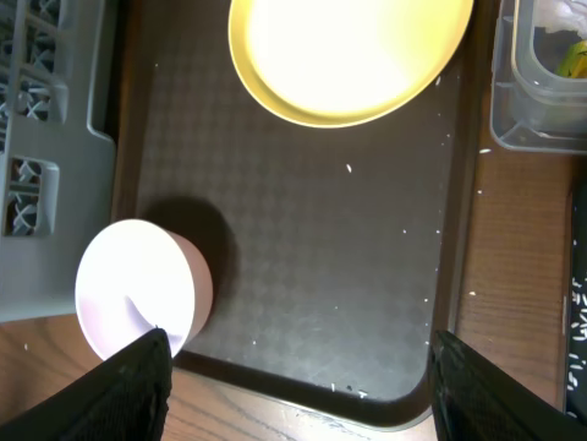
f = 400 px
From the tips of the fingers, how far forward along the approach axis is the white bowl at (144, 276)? For the fingertips to be even with the white bowl at (144, 276), the arm must advance 23.2 centimetres.
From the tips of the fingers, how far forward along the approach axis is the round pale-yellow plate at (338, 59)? For the fingertips to be even with the round pale-yellow plate at (338, 59), the arm must advance 26.1 centimetres.
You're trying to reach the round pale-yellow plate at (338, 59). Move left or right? To line up with the round pale-yellow plate at (338, 59), the gripper must shift right.
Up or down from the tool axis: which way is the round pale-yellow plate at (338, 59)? For pointing at the round pale-yellow plate at (338, 59), the required vertical shift in the gripper frame is up.
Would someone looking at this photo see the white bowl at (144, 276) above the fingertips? Yes.
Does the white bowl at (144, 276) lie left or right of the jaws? The white bowl at (144, 276) is positioned to the gripper's left.
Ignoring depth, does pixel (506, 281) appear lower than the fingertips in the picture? No.
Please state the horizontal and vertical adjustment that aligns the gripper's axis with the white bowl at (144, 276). The in-plane displacement from the gripper axis to the white bowl at (144, 276) amounts to 13.7 centimetres to the left and 12.5 centimetres down.
